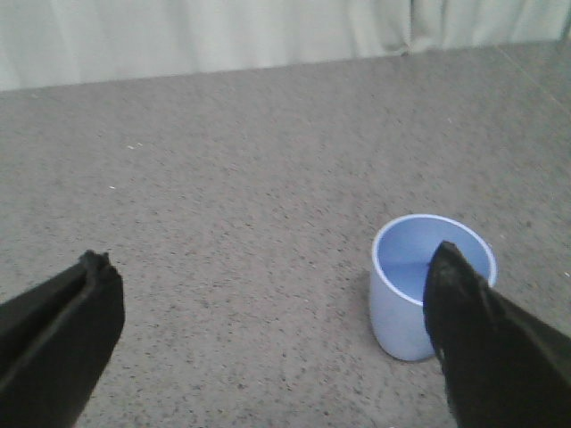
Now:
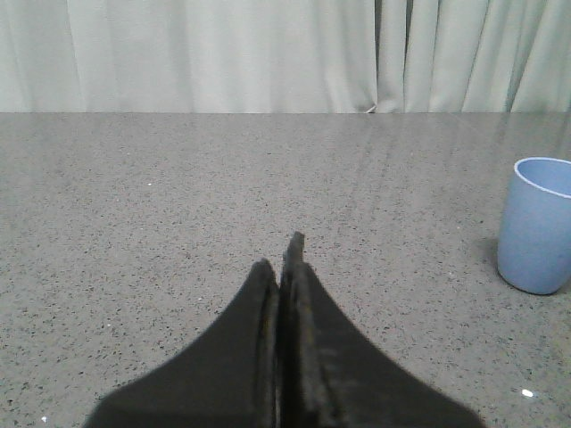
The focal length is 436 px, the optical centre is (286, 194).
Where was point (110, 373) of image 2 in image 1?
out of view
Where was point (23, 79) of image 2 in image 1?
[7, 54]
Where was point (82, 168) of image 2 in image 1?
[85, 173]
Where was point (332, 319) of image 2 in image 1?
on the gripper
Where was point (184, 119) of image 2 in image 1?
[189, 83]
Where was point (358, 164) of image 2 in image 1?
[387, 142]
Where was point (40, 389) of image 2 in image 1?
out of view
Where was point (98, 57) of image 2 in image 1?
[83, 22]
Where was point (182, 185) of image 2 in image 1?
[194, 192]
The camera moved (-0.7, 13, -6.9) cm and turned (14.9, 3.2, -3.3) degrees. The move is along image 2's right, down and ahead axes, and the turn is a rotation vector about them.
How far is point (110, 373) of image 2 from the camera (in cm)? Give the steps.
Match in image 1: out of view, so can't triangulate
Depth: about 30.4 cm
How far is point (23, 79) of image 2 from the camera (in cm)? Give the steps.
Match in image 1: (7, 54)
Lens distortion: small
Corrected for the turn = (7, 54) rotated by (-14.9, -3.2, 3.3) degrees = (-7, 153)
Disparity in y = 153 - 79 = 74 px
Pixels from centre = 153 - 194 = -41 px
Depth = (focal length * move down - pixels from centre * move ahead) / disparity = (436 * 13 - (-41) * (-6.9)) / 74 = (5668 - 282.9) / 74 = 5385.1 / 74 = 72.8 cm
